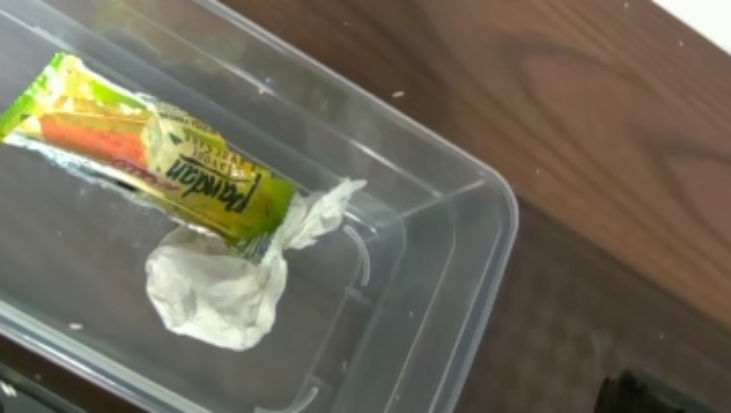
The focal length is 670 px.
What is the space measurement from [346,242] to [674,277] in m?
0.21

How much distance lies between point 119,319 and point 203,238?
57 millimetres

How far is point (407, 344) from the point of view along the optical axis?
27.9 centimetres

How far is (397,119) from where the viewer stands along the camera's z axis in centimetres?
26.1

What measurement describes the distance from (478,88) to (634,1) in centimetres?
14.8

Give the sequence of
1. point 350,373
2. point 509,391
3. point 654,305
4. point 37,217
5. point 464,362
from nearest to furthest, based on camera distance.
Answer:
point 464,362
point 37,217
point 350,373
point 509,391
point 654,305

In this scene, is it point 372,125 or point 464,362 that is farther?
point 372,125

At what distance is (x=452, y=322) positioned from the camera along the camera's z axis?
0.26 metres

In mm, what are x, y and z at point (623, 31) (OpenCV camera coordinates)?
(169, -116, 451)

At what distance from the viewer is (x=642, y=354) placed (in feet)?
1.29

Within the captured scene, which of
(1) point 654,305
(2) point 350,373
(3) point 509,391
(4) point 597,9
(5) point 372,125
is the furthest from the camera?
(4) point 597,9

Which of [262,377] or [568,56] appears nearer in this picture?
[262,377]

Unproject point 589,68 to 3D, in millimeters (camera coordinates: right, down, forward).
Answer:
(140, -88, 433)

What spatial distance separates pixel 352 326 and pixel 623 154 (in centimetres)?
21.1

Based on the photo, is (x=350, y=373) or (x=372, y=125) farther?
(x=350, y=373)

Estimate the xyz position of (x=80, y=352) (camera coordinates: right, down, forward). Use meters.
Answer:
(-0.118, 0.060, 0.265)

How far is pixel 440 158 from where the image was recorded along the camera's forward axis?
26.6cm

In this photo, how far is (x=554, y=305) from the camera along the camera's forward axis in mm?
380

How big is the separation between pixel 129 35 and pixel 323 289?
0.15 m

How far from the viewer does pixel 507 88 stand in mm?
406

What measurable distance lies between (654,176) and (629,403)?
0.37 metres

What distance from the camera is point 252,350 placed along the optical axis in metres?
0.31

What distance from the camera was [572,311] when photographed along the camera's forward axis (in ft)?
1.26
